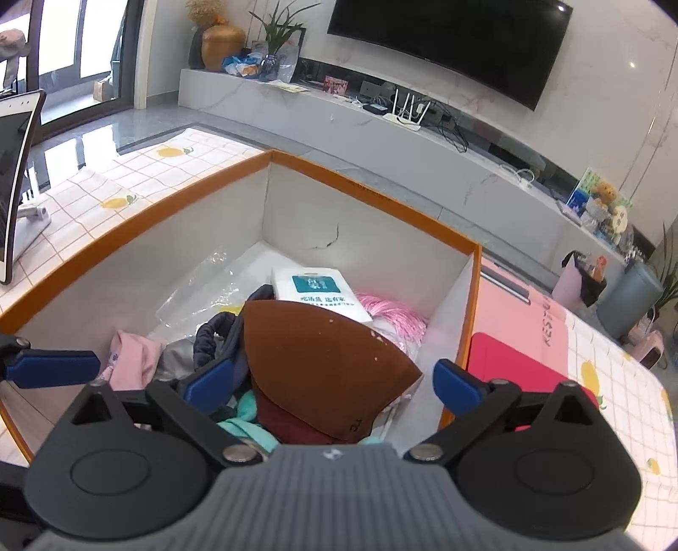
The white tissue pack at (x=318, y=293) from the orange-rimmed box at (x=365, y=193), distance?
[A] 9 cm
[B] 6 cm
[C] 3 cm
[D] 2 cm
A

If you stretched a string from the spot at pixel (x=218, y=93) straight to the spot at pixel (x=395, y=95), how long would it be?
[A] 112 cm
[B] 188 cm
A

How far from the camera would you say the white tissue pack at (x=318, y=293) is?
[A] 80 cm
[B] 45 cm
[C] 25 cm
C

the orange-rimmed box at (x=365, y=193) or the spot at pixel (x=511, y=68) nearer to camera
[A] the orange-rimmed box at (x=365, y=193)
[B] the spot at pixel (x=511, y=68)
A

How far off is the spot at pixel (x=511, y=68) from the spot at pixel (x=585, y=339)?
[A] 64 cm
[B] 29 cm
[C] 13 cm
[D] 142 cm
D

For this image, determine the depth of the spot at pixel (x=585, y=339).
[A] 61 cm
[B] 98 cm
[C] 23 cm
[D] 38 cm
D

